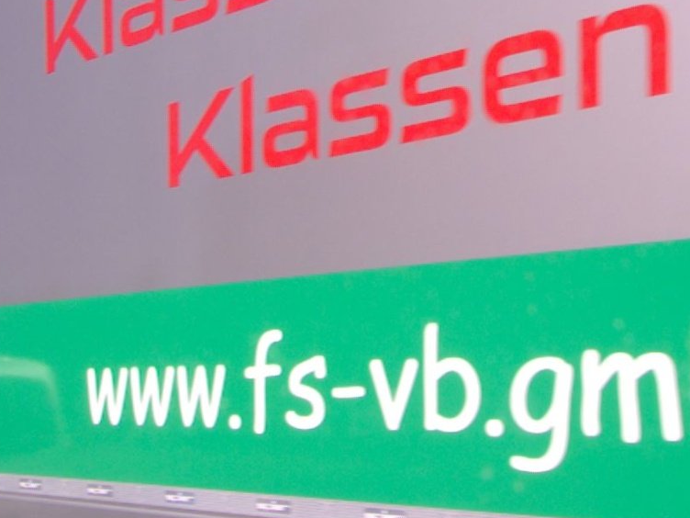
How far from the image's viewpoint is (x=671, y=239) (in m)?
1.37

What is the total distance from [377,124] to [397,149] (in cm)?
24

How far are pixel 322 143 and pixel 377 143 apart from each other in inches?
9.9

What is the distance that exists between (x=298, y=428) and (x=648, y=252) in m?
0.92

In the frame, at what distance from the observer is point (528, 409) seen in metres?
1.64

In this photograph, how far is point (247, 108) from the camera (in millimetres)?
2165

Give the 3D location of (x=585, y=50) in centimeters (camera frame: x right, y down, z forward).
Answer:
(40, -33, 152)

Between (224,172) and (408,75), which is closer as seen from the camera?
(408,75)

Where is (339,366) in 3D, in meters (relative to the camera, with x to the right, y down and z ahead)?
(-0.01, 0.23, 1.97)

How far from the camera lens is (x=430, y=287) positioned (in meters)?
1.68

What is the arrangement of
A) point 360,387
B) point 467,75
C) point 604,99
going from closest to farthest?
point 604,99 < point 467,75 < point 360,387

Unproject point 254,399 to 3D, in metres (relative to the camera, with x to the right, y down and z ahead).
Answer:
(-0.21, 0.31, 2.11)

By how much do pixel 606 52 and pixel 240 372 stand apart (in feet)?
3.59

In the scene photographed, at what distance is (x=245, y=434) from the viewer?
213 cm

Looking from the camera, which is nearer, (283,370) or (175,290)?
(283,370)

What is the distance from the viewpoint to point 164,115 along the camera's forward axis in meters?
2.37

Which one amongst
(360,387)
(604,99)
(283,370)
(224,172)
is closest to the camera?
(604,99)

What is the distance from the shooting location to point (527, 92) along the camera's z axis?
61.1 inches

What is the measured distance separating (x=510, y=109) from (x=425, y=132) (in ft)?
0.70

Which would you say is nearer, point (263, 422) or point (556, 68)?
point (556, 68)

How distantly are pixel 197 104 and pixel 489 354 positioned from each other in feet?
3.25

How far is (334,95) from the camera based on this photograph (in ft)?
6.76

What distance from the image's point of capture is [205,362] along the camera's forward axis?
2.23m
